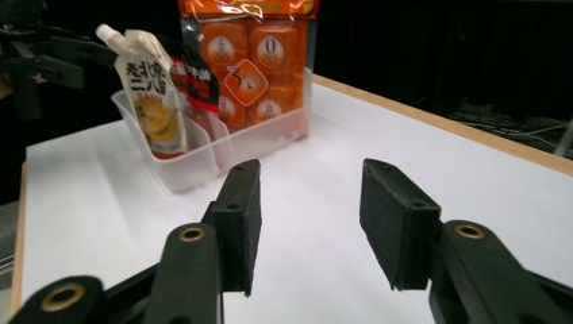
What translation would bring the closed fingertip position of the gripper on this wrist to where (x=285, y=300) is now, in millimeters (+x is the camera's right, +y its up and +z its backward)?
(-9, -98, -113)

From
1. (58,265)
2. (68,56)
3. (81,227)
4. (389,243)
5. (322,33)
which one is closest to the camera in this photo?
(389,243)

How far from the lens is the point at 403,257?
0.074 m

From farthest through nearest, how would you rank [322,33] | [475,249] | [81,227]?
[322,33]
[81,227]
[475,249]

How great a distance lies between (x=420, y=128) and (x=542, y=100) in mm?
1794

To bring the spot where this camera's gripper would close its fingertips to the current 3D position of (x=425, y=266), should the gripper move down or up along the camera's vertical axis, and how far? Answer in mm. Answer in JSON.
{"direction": "down", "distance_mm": 18}

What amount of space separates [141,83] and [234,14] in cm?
14.5

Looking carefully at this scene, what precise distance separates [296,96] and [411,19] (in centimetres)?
131.7

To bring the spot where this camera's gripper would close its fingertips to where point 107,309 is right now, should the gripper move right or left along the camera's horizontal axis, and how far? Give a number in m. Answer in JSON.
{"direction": "left", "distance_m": 0.044}

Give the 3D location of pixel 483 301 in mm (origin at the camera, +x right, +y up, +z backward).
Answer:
(33, -23, -48)

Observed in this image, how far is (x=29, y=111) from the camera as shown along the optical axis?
35.8 centimetres

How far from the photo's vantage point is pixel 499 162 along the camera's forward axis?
0.348 meters

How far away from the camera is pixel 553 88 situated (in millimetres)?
1605

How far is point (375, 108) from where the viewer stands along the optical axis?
49.6 centimetres

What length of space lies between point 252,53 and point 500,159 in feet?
1.109

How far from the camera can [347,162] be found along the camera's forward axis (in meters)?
0.372

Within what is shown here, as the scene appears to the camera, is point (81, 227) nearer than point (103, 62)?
Yes

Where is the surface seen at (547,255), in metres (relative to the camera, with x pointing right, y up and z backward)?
(0.217, -0.077, -0.241)

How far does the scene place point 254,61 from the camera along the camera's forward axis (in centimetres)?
38.9

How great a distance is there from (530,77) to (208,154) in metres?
2.006

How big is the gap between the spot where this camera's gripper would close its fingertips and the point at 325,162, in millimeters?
266

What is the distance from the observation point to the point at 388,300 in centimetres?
21.9

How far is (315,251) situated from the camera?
26.1 cm

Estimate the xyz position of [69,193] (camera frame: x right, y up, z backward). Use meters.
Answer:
(-0.263, -0.037, -0.354)

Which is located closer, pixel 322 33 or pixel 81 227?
pixel 81 227

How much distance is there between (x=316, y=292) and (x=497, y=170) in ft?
0.860

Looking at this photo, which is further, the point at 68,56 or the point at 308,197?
the point at 68,56
